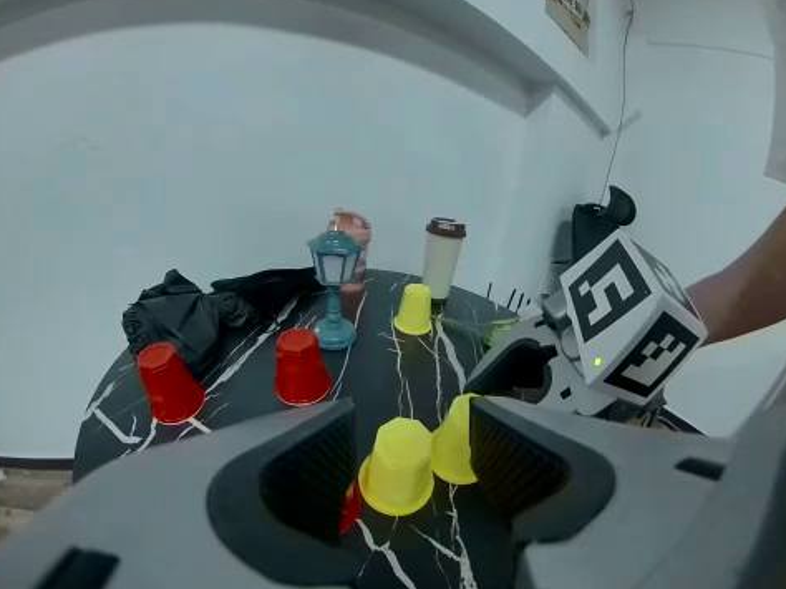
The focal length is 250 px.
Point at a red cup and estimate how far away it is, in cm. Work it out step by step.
Location: (302, 379)
Endpoints: (277, 366), (324, 366)
Apparent span = 324 - 277 = 47 px
Actual span ~ 5.6 cm
Depth = focal length * actual span / apparent span = 250 * 5.6 / 47 = 29.8 cm
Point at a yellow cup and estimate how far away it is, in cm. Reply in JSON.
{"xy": [395, 477], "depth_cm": 16.6}
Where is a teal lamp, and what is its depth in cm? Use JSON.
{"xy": [335, 253], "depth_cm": 32.8}
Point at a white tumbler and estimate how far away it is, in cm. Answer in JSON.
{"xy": [446, 234], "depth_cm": 51.0}
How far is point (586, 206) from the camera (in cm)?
104.4
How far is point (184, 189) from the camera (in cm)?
43.2
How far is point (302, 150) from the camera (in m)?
0.545
